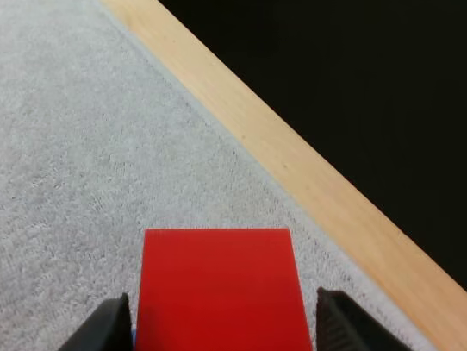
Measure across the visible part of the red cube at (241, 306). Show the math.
Physical size: about 3.4 cm
Opposite edges: (139, 306), (302, 306)
Size in the image = 302 - 139 = 163 px
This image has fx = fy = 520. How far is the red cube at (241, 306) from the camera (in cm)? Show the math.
Depth = focal length * physical size / size in the image = 520 * 3.4 / 163 = 10.8 cm
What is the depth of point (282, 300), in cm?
11.1
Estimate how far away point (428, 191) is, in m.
0.281
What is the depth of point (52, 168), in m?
0.267
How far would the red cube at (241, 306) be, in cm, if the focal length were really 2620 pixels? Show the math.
Depth = focal length * physical size / size in the image = 2620 * 3.4 / 163 = 54.7 cm
